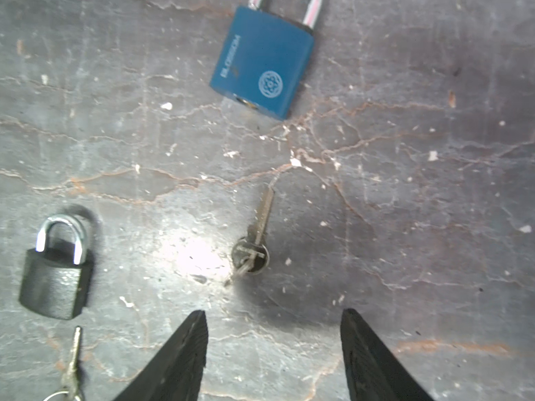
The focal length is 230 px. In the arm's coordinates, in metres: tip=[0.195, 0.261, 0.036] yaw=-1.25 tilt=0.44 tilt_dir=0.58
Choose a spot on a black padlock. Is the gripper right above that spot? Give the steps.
Black padlock: pixel (57, 268)
Going straight down, the gripper lands at: (278, 295)
Offset right in the picture ≈ -0.115 m
Offset up in the picture ≈ 0.013 m
Picture right, in the arm's axes = (cos(yaw), sin(yaw)) = (cos(-1.25), sin(-1.25)) = (0.315, -0.949)
Picture up, in the arm's axes = (-sin(yaw), cos(yaw)) = (0.949, 0.315)
Move = offset right * picture right + offset up * picture up = -0.115 * (0.315, -0.949) + 0.013 * (0.949, 0.315) = (-0.024, 0.113) m
Target = tip + move = (0.195, 0.261) + (-0.024, 0.113) = (0.171, 0.374) m
Length of the move = sqrt((-0.024)^2 + 0.113^2) = 0.116 m
Lined up (within 0.02 m)? 0.116 >= 0.02, so no
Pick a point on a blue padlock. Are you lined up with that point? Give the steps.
Blue padlock: pixel (267, 47)
Going straight down, the gripper lands at: (278, 295)
Offset right in the picture ≈ -0.003 m
Offset up in the picture ≈ 0.109 m
Picture right, in the arm's axes = (cos(yaw), sin(yaw)) = (cos(-1.25), sin(-1.25)) = (0.315, -0.949)
Picture up, in the arm's axes = (-sin(yaw), cos(yaw)) = (0.949, 0.315)
Move = offset right * picture right + offset up * picture up = -0.003 * (0.315, -0.949) + 0.109 * (0.949, 0.315) = (0.102, 0.037) m
Target = tip + move = (0.195, 0.261) + (0.102, 0.037) = (0.297, 0.298) m
Length of the move = sqrt(0.102^2 + 0.037^2) = 0.109 m
Lined up (within 0.02 m)? 0.109 >= 0.02, so no
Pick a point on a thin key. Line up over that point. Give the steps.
Thin key: pixel (70, 379)
Going straight down, the gripper lands at: (278, 295)
Offset right in the picture ≈ -0.124 m
Offset up in the picture ≈ -0.054 m
Picture right, in the arm's axes = (cos(yaw), sin(yaw)) = (cos(-1.25), sin(-1.25)) = (0.315, -0.949)
Picture up, in the arm's axes = (-sin(yaw), cos(yaw)) = (0.949, 0.315)
Move = offset right * picture right + offset up * picture up = -0.124 * (0.315, -0.949) + (-0.054) * (0.949, 0.315) = (-0.090, 0.101) m
Target = tip + move = (0.195, 0.261) + (-0.090, 0.101) = (0.105, 0.362) m
Length of the move = sqrt((-0.090)^2 + 0.101^2) = 0.135 m
Lined up before moving (within 0.02 m)? 0.135 >= 0.02, so no
